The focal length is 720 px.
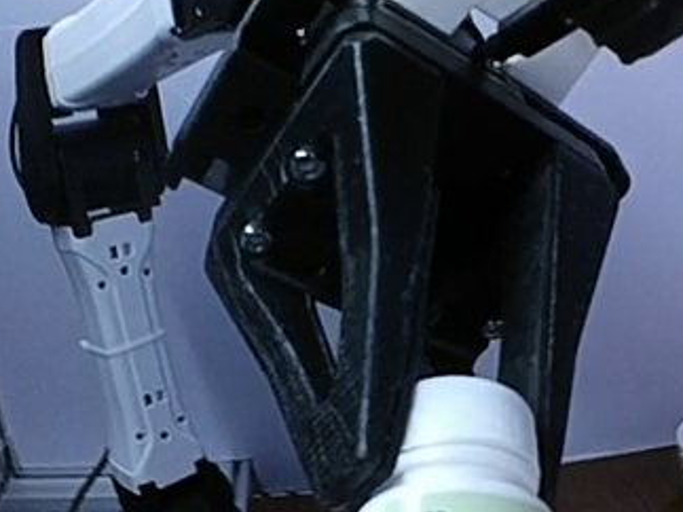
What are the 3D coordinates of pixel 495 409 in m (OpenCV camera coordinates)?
(0.022, 0.022, 0.100)

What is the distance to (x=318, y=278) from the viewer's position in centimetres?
14.4

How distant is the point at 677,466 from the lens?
695 millimetres

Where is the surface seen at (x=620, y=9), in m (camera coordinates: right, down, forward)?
(0.051, -0.047, 0.123)

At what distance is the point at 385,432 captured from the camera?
0.098 meters

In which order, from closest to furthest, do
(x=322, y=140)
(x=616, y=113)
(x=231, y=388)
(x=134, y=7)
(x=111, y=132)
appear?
(x=322, y=140)
(x=134, y=7)
(x=111, y=132)
(x=616, y=113)
(x=231, y=388)

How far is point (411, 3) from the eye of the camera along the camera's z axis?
0.151 metres

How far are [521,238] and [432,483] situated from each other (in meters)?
0.064

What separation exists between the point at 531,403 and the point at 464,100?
0.064 meters

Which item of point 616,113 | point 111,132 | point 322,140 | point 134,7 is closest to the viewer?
point 322,140

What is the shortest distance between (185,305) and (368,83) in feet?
2.058

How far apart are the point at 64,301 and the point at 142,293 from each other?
0.277 m

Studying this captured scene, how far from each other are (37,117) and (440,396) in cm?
39.8

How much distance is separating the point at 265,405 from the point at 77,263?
0.357 m

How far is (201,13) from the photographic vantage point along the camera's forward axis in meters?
0.270

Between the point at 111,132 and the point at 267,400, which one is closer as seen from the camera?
the point at 111,132

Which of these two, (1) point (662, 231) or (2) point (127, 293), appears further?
(1) point (662, 231)

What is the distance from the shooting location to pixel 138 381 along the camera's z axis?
0.482m

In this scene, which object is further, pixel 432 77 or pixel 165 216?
pixel 165 216

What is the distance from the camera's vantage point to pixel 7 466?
746 mm

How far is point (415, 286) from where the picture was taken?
0.110m

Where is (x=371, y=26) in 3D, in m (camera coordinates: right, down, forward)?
(0.005, -0.044, 0.134)

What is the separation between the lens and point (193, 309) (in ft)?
2.384
